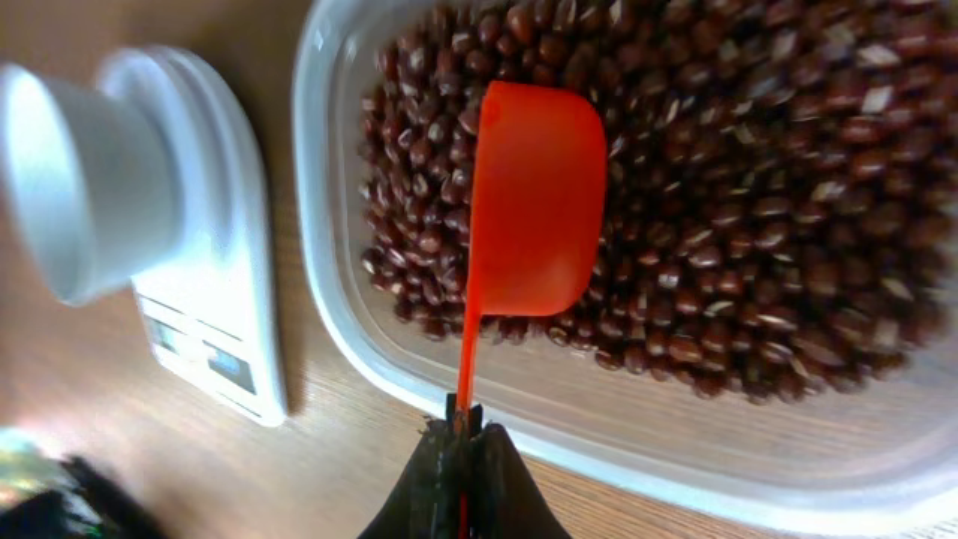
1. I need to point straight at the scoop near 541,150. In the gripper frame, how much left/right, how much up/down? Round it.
Right: 1 centimetre, up: 5 centimetres
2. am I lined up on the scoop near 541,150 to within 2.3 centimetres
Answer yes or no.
No
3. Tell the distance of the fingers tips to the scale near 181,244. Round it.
25 centimetres
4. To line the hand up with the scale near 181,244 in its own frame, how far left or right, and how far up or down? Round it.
Left: 17 centimetres, down: 3 centimetres
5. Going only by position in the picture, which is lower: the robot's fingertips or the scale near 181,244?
The robot's fingertips
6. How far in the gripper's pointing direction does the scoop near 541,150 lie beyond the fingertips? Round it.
3 centimetres
